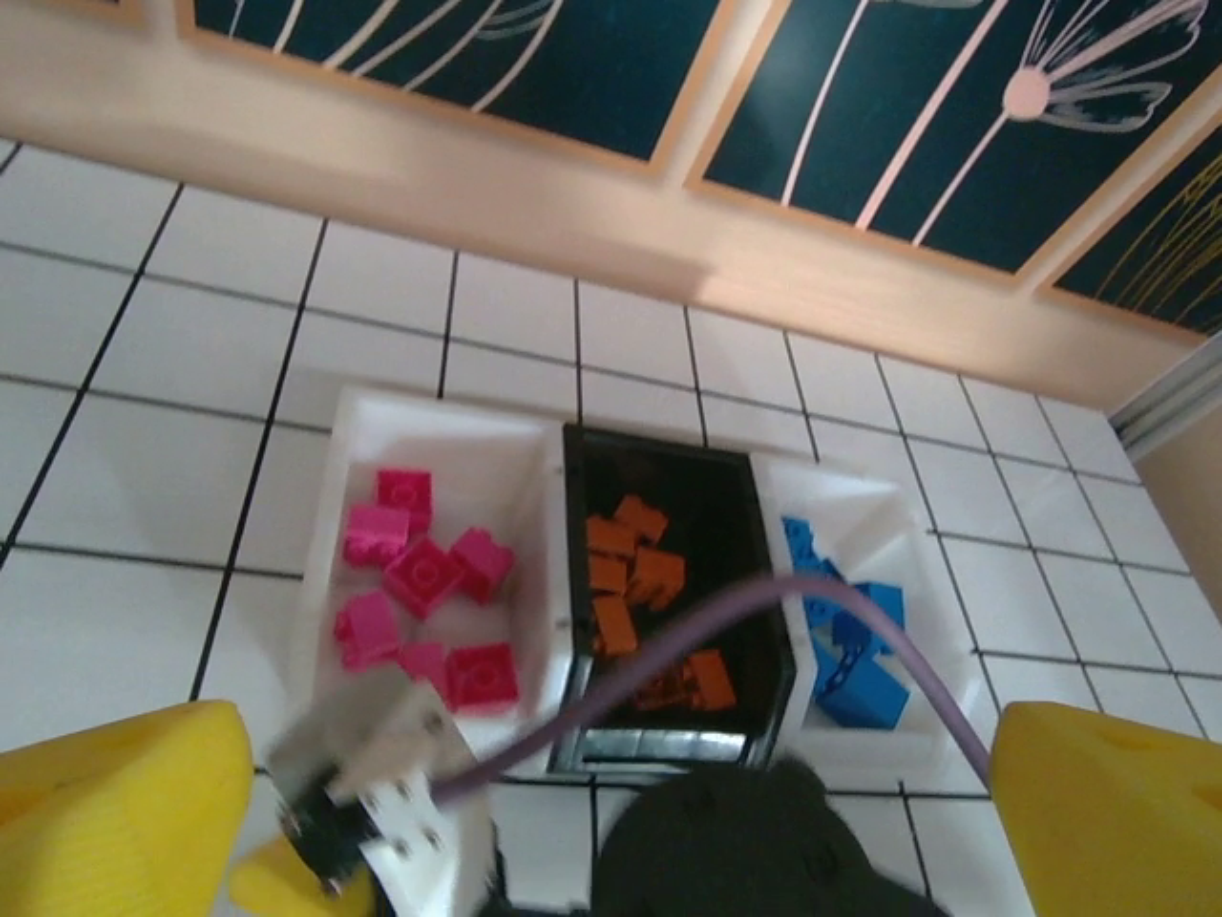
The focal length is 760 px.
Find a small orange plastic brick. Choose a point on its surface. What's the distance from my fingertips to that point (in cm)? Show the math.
Where the fingertips would meet: pixel (618, 738), depth ≈ 9.4 cm
Small orange plastic brick: pixel (646, 520), depth ≈ 46.7 cm
Ahead = object depth - fingertip depth = 46.7 - 9.4 = 37.3 cm
Right of the fingertips ≈ 2.2 cm
Down from the fingertips ≈ 0.1 cm
Distance = sqrt(ahead^2 + right^2 + down^2) = sqrt(37.3^2 + 2.2^2 + 0.1^2) = 37.4 cm
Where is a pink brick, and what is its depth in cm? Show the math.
Location: (485, 562)
Opposite edges: (453, 544), (501, 580)
Size in the image = sqrt((501 - 453)^2 + (580 - 544)^2) = 60 px
Physical size ≈ 3.2 cm
Distance = focal length * physical size / size in the image = 760 * 3.2 / 60 = 40.5 cm
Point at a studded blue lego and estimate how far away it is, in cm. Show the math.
Location: (871, 702)
Opposite edges: (843, 681), (895, 727)
Size in the image = sqrt((895 - 843)^2 + (727 - 681)^2) = 69 px
Physical size ≈ 3.9 cm
Distance = focal length * physical size / size in the image = 760 * 3.9 / 69 = 43.0 cm
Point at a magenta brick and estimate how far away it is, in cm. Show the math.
Location: (367, 631)
Opposite edges: (337, 639), (394, 622)
Size in the image = sqrt((394 - 337)^2 + (639 - 622)^2) = 59 px
Physical size ≈ 3.1 cm
Distance = focal length * physical size / size in the image = 760 * 3.1 / 59 = 39.9 cm
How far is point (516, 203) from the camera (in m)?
0.579
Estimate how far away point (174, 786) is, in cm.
7.9
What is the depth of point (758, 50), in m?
0.498
